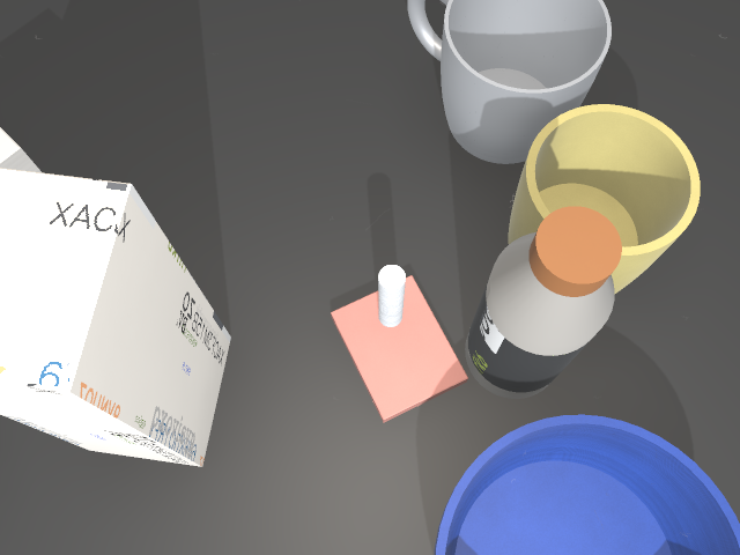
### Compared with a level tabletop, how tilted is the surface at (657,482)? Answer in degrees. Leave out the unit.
78

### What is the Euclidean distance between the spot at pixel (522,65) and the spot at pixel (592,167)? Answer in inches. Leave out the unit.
3.4

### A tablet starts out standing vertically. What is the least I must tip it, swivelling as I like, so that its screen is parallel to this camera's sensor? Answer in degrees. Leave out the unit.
68

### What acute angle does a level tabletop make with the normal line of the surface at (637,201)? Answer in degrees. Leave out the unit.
4

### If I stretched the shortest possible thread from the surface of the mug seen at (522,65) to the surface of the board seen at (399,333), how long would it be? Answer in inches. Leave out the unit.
3.3

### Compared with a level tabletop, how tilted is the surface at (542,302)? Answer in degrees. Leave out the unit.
67

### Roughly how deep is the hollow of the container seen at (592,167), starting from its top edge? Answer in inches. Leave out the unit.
2.6

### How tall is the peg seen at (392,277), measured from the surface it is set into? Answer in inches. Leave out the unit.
2.2

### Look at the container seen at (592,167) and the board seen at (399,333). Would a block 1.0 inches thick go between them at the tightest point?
yep

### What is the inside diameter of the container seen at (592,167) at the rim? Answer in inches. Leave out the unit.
2.8

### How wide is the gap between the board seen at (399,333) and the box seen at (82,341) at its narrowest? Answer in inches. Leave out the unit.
2.1

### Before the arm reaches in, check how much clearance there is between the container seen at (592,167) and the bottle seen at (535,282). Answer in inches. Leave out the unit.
0.4

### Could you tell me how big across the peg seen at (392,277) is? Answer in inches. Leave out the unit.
0.5

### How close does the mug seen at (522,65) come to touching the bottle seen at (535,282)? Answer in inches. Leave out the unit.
3.2

